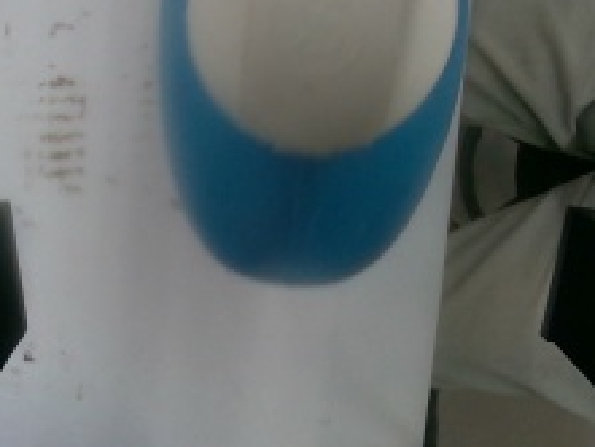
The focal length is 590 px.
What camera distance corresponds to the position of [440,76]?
79mm

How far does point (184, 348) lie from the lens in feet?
1.207

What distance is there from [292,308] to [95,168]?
150 millimetres

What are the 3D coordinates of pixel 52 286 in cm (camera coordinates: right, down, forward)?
(-15.8, 4.1, 36.1)

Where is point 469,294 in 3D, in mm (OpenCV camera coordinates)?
(141, 59, 509)

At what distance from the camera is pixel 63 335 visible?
36.6 centimetres

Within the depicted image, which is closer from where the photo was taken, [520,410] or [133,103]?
[133,103]

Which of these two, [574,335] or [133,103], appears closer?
[574,335]

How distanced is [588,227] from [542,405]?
1.101 m

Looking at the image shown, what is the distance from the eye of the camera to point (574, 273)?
96mm

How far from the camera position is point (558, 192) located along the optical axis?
1.733 ft

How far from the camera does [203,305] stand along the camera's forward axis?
36.4 cm

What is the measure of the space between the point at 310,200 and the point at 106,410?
0.333m

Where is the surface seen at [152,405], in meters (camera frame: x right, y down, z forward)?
(-0.095, 0.118, 0.373)

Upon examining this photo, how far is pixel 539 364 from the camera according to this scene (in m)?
0.503

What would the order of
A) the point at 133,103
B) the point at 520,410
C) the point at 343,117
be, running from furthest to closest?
the point at 520,410, the point at 133,103, the point at 343,117

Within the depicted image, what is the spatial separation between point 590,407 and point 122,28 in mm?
485

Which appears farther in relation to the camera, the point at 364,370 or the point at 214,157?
the point at 364,370

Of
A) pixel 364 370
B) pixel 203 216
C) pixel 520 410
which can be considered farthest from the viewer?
pixel 520 410

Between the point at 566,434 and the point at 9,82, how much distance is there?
42.57 inches

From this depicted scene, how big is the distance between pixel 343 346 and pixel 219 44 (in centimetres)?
31.4

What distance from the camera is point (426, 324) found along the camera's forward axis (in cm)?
36.9

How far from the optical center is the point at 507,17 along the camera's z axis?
462 mm
